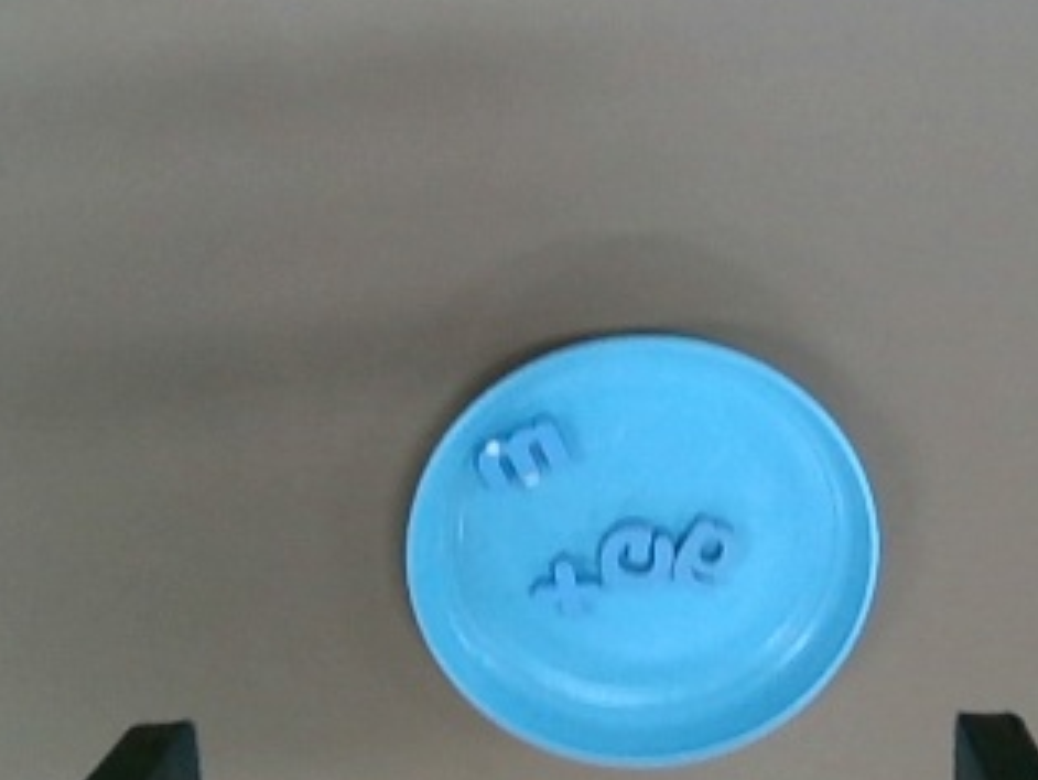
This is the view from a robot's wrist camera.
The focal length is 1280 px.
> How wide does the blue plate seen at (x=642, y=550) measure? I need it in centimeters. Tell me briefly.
20 cm or so.
